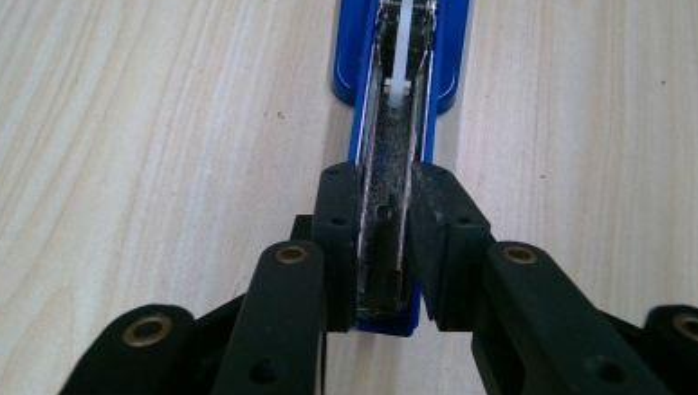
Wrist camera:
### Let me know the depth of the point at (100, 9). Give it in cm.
The depth is 17.0 centimeters.

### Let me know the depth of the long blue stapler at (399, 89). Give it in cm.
The depth is 10.7 centimeters.

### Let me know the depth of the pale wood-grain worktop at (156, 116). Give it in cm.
The depth is 15.6 centimeters.

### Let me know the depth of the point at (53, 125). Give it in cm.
The depth is 15.5 centimeters.

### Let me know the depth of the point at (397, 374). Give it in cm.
The depth is 12.9 centimeters.

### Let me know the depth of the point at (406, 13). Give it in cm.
The depth is 11.5 centimeters.

